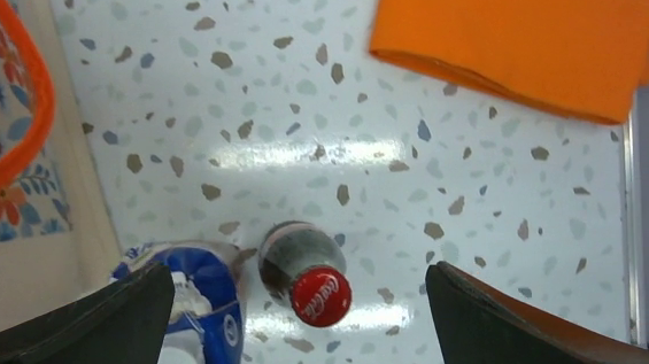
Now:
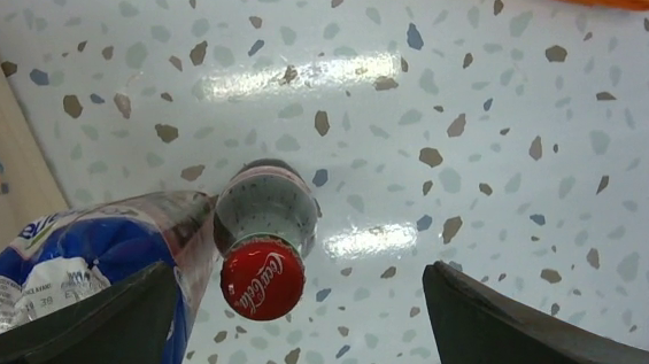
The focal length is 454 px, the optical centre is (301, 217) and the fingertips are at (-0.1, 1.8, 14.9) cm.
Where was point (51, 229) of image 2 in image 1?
[151, 252]
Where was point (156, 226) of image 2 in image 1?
[223, 259]
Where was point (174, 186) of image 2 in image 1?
[211, 238]
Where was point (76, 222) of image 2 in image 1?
[173, 248]
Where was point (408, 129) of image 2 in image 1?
[415, 205]
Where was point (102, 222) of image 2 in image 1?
[192, 250]
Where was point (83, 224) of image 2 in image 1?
[179, 250]
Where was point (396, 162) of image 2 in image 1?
[404, 232]
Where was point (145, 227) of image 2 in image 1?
[218, 258]
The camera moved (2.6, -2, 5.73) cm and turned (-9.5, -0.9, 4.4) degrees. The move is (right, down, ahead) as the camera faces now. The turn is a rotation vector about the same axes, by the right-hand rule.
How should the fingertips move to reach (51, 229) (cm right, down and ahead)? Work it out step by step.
Same point in image 1: (151, 252)
Lens distortion: small
Corrected for the turn = (151, 252) rotated by (9.5, 0.9, -4.4) degrees = (159, 188)
Disparity in x = 159 - 51 = 108 px
Pixels from centre = 159 - 301 = -142 px
Depth = (focal length · move right - pixels from centre · move ahead) / disparity = (454 · 2.6 - (-142) · 5.73) / 108 = (1180.4 - (-813.66)) / 108 = 1994.06 / 108 = 18.5 cm
Right of the camera ≈ -10.4 cm
Down from the camera ≈ 0.5 cm
Offset = (right, down, depth) - fingertips = (-10.4, 0.5, 18.5) - (-0.1, 1.8, 14.9) = (-10.3, -1.3, 3.6) cm
If I closed now, would that point be between the fingertips? no
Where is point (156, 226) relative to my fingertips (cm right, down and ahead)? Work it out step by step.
Same point in image 1: (223, 259)
Lens distortion: small
Corrected for the turn = (223, 259) rotated by (9.5, 0.9, -4.4) degrees = (231, 189)
Disparity in x = 231 - 156 = 75 px
Pixels from centre = 231 - 301 = -70 px
Depth = (focal length · move right - pixels from centre · move ahead) / disparity = (454 · 2.6 - (-70) · 5.73) / 75 = (1180.4 - (-401.1)) / 75 = 1581.5 / 75 = 21.1 cm
Right of the camera = (x - centre x) · depth / focal length = (156 - 301) · 21.1 / 454 = -6.7 cm
Down from the camera = (y - centre y) · depth / focal length = (226 - 217) · 21.1 / 454 = 0.4 cm
Offset = (right, down, depth) - fingertips = (-6.7, 0.4, 21.1) - (-0.1, 1.8, 14.9) = (-6.6, -1.4, 6.2) cm
If I closed now, would that point be between the fingertips? no
